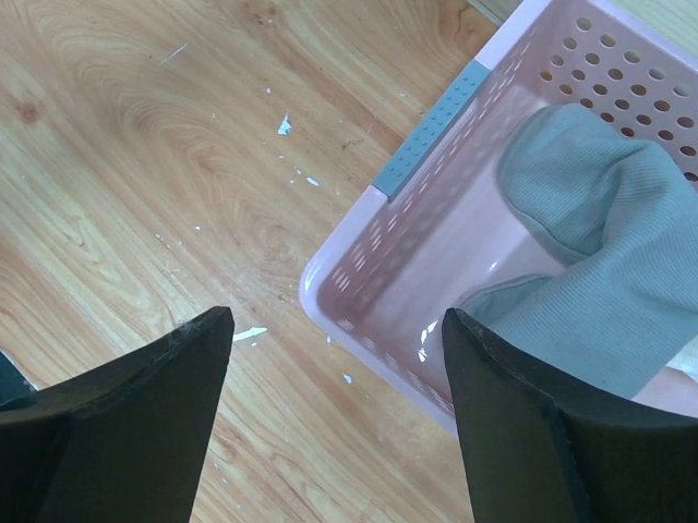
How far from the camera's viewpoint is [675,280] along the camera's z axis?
204 millimetres

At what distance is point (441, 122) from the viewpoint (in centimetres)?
21.6

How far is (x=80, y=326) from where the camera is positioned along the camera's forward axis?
29.3cm

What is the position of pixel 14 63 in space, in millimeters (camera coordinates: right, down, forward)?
(-228, -135, 320)

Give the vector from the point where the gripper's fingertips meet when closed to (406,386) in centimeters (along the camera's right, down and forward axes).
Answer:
(2.8, 3.4, 5.0)

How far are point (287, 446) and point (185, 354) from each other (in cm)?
19.0

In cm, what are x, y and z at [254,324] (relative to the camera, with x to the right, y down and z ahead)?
(-5.8, 3.9, 29.0)

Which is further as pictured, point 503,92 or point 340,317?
point 503,92

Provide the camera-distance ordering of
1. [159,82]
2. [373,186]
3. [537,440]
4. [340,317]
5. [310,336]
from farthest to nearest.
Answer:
[159,82]
[310,336]
[340,317]
[373,186]
[537,440]

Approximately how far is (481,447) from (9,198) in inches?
13.07

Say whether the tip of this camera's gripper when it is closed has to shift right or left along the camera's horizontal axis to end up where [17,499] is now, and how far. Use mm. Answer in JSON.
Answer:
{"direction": "left", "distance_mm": 38}

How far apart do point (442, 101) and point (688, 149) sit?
0.15 m

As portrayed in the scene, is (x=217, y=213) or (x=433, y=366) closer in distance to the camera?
(x=433, y=366)

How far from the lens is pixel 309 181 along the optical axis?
0.992 feet

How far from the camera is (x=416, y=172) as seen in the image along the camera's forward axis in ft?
0.73

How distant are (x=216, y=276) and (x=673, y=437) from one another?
27.6 centimetres

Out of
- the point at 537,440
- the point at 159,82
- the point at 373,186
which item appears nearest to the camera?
the point at 537,440

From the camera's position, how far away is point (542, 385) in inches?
3.34

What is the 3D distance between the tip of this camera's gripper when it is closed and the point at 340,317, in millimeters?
117

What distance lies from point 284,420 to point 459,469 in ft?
0.35

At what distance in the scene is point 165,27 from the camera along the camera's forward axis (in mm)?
321

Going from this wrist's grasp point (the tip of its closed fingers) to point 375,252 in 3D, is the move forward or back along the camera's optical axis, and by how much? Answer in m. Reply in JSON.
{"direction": "forward", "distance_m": 0.130}

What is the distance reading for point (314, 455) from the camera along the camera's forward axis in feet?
0.91

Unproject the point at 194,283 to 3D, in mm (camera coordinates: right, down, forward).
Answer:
(-96, 14, 295)

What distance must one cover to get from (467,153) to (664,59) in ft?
0.36

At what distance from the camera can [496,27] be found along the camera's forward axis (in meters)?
0.31

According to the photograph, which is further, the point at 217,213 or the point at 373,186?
the point at 217,213
